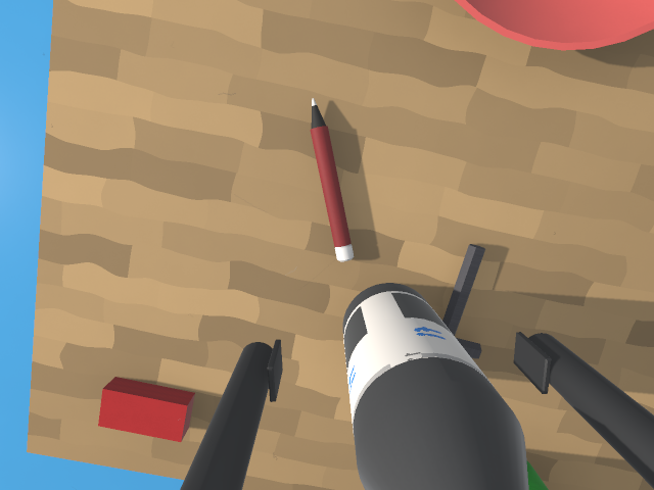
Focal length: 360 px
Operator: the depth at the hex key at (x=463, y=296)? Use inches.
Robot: 7.9 in
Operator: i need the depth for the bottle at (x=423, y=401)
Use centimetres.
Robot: 10.5 cm
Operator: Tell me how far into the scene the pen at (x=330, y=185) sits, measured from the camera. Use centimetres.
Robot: 18.7 cm
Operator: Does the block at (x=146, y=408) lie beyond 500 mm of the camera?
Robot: No
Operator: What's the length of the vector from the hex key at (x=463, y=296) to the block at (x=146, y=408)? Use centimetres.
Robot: 19.0 cm
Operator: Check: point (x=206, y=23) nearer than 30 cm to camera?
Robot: Yes
